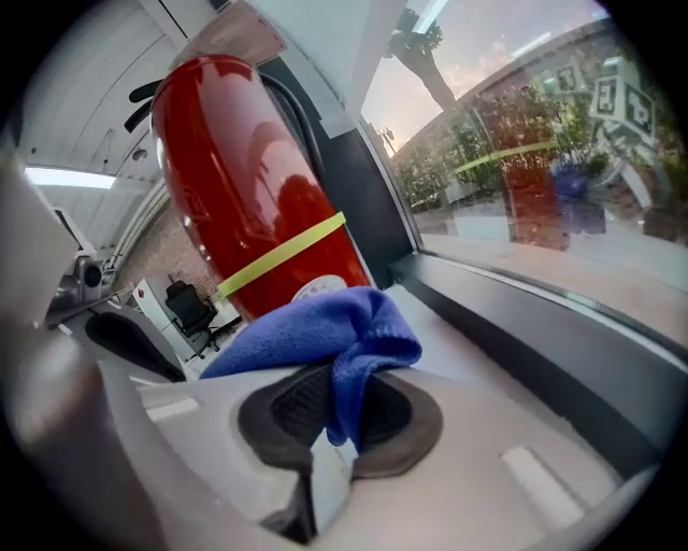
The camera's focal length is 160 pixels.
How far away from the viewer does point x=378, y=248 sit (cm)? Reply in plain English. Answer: Point x=378, y=248 has a depth from the camera of 35.0 cm.
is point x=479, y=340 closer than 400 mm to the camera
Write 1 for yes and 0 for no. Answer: 1
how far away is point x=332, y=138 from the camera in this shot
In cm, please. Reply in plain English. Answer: Point x=332, y=138 sits 27.4 cm from the camera.
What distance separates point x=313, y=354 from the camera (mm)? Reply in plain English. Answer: From where the picture was taken, point x=313, y=354 is about 91 mm away.
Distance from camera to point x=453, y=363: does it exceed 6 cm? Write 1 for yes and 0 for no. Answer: 1
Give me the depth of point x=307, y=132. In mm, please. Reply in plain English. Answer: The camera sees point x=307, y=132 at a depth of 151 mm.
